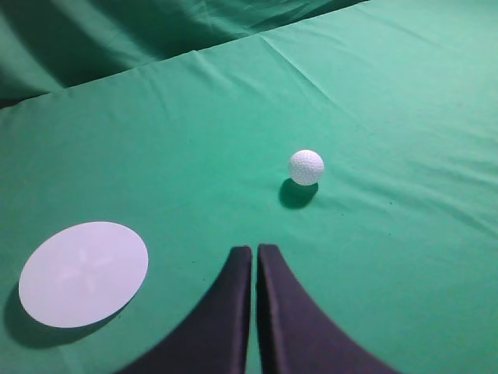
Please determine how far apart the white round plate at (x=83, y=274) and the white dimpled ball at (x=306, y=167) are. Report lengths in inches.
10.0
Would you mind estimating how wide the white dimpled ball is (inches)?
1.5
